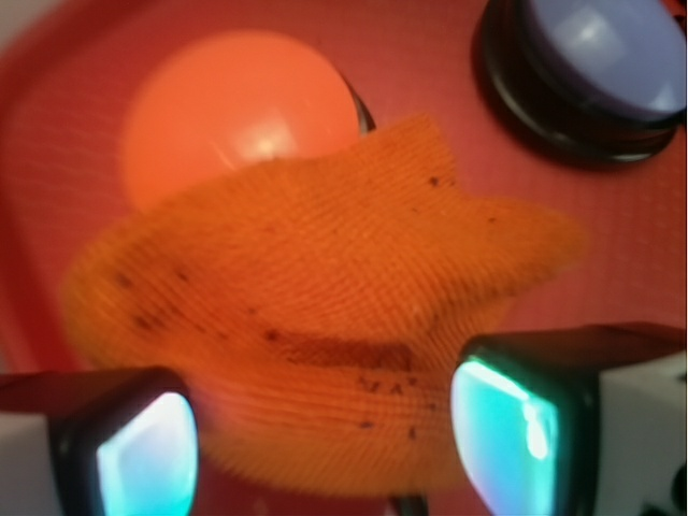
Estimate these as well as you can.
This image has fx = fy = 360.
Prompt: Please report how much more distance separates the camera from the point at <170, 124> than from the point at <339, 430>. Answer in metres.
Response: About 0.029 m further away.

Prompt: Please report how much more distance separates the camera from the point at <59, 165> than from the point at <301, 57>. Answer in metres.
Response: About 0.035 m further away.

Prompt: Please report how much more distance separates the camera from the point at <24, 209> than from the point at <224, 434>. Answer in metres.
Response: About 0.061 m further away.

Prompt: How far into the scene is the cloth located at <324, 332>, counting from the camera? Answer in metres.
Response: It's about 0.075 m away.

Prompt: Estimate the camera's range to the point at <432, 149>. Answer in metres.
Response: It's about 0.093 m away.

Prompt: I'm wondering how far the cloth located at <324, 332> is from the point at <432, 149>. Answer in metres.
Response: approx 0.056 m

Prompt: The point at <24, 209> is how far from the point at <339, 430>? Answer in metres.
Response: Somewhere around 0.149 m.

